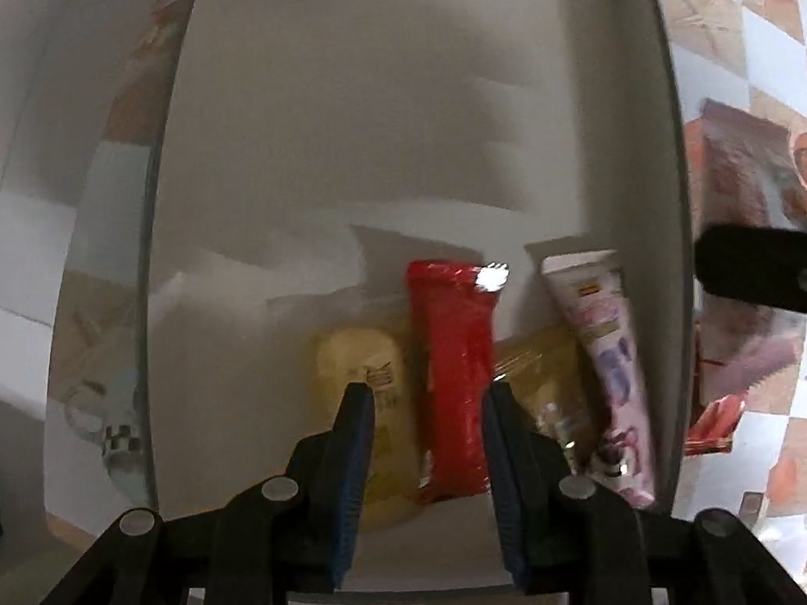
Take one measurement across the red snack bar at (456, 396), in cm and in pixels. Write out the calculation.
Physical span ≈ 8.7 cm
Edges: (456, 262), (456, 497)
Apparent span = 497 - 262 = 235 px
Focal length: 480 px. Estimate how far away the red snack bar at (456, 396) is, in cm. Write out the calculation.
Depth = focal length × physical span / apparent span = 480 × 8.7 / 235 = 17.8 cm
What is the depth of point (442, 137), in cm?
19.6
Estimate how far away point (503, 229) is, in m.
0.20
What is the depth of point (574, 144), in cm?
20.4
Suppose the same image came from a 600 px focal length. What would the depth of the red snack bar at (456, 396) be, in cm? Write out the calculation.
Depth = focal length × physical span / apparent span = 600 × 8.7 / 235 = 22.2 cm
